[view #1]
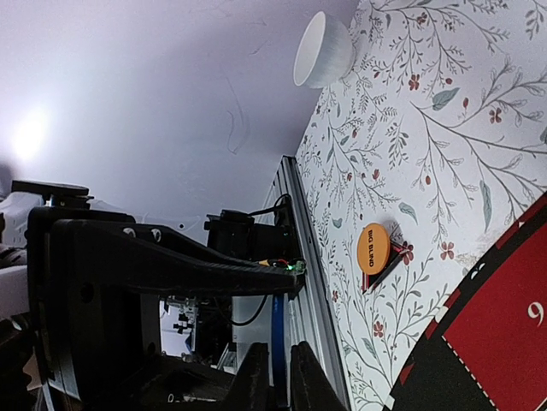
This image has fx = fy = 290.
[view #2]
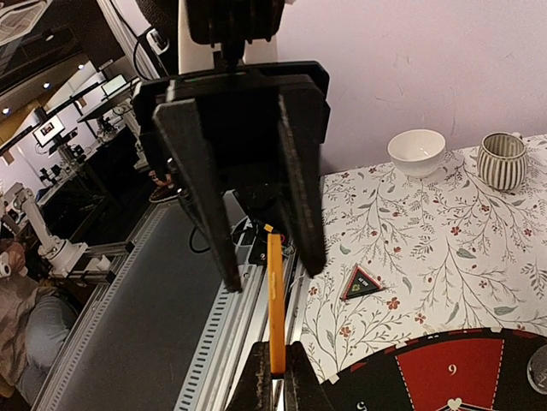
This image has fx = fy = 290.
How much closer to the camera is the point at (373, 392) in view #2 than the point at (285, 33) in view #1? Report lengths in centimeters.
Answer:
18.5 centimetres.
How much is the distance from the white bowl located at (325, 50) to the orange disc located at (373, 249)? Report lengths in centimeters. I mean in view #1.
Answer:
Roughly 25.3 centimetres.
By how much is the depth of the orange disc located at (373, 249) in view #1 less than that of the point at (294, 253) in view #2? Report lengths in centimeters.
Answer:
25.8 centimetres.
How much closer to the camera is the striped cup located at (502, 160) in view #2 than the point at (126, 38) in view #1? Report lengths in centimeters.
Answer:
6.4 centimetres.
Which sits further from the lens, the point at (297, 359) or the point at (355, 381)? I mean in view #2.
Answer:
The point at (355, 381).
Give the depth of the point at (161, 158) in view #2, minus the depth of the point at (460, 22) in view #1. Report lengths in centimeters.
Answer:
-2.9 centimetres.
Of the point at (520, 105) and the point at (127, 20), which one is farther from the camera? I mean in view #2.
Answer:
The point at (127, 20).
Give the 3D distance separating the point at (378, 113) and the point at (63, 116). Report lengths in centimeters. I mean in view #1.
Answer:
Roughly 63.5 centimetres.
